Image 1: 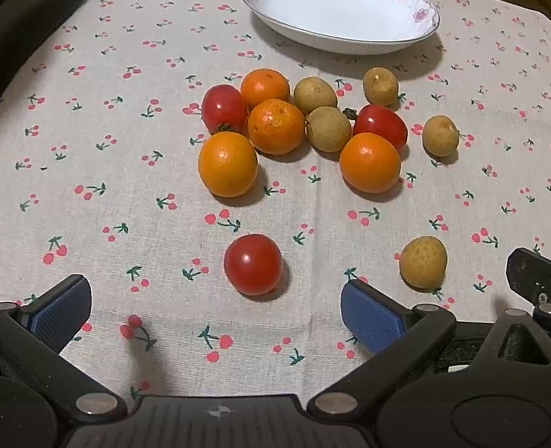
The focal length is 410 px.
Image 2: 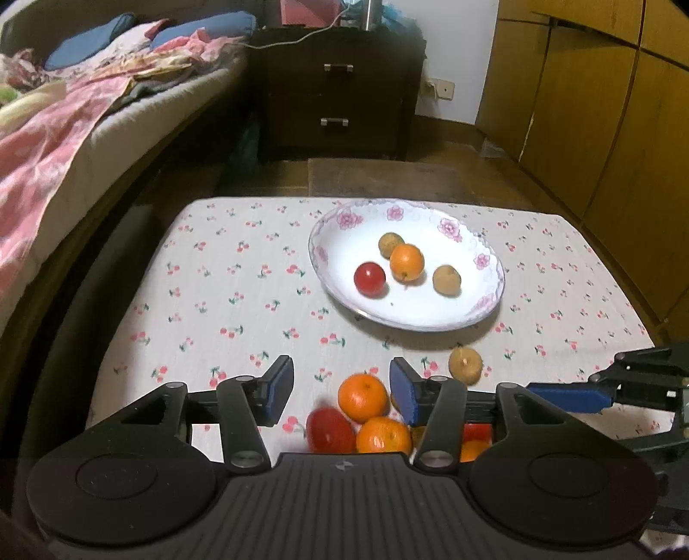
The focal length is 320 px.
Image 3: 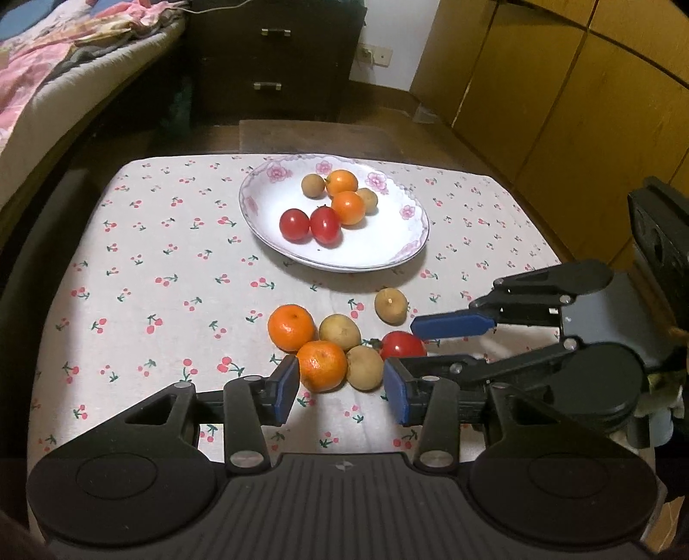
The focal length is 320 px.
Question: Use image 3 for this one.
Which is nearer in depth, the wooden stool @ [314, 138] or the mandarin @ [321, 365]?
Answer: the mandarin

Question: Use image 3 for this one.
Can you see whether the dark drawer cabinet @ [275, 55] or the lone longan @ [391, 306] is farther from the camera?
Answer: the dark drawer cabinet

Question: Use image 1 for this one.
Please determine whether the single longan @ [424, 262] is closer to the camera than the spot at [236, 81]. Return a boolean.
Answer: true

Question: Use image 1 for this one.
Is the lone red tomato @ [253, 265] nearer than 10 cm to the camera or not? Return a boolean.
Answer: false

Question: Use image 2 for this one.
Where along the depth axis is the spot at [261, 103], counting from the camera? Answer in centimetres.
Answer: 87.3 cm

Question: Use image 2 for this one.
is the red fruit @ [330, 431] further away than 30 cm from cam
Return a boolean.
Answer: false

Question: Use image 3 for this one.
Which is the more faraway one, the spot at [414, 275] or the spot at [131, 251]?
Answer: the spot at [414, 275]

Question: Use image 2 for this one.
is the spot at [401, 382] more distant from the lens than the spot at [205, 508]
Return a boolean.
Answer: true

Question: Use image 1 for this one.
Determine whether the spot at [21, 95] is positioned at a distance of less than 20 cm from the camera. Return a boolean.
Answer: false

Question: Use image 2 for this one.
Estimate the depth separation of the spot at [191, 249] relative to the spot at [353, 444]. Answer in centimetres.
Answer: 12.9 cm

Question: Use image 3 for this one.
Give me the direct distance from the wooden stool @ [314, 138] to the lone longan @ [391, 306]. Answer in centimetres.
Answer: 34.8 cm

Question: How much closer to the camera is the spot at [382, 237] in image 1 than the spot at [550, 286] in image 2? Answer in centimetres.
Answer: 9.8 cm

